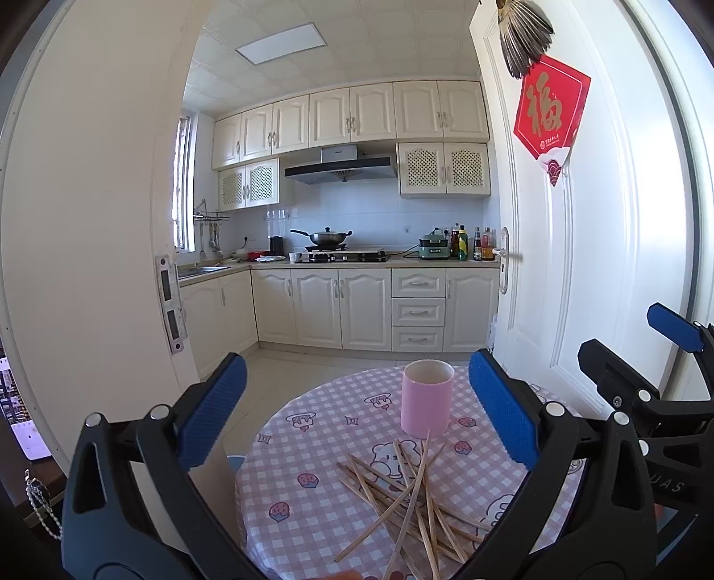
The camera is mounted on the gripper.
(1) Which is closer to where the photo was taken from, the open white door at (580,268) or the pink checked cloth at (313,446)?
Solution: pink checked cloth
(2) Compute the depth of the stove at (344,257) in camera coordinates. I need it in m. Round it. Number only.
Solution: 2.20
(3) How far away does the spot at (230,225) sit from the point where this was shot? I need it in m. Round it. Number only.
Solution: 2.68
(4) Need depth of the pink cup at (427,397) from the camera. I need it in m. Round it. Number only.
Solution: 0.35
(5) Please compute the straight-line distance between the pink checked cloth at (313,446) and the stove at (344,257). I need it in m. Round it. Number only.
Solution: 1.89
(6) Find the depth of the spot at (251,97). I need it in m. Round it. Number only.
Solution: 1.99
